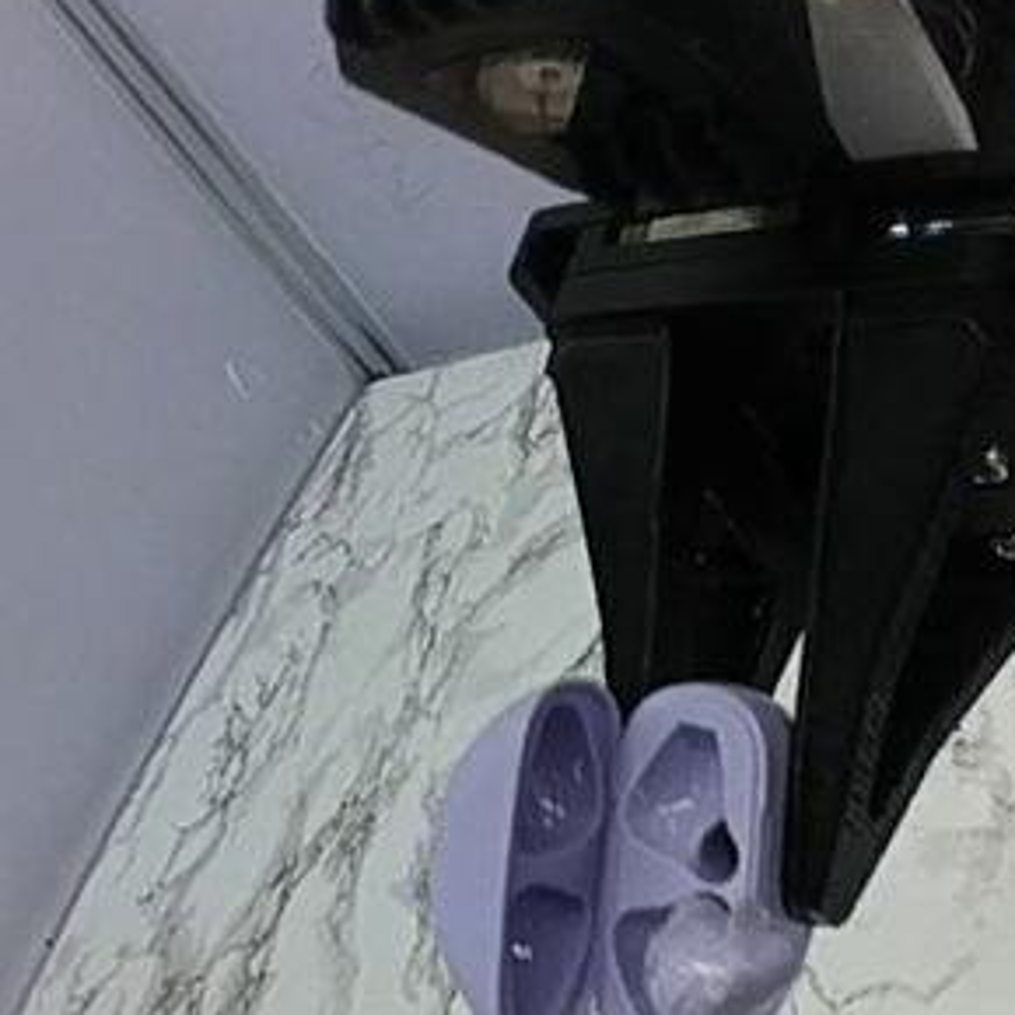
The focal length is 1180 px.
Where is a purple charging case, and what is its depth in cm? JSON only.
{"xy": [586, 824], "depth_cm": 14.5}
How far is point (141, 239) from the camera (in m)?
0.825
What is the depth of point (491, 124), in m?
0.118
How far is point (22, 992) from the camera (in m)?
0.705
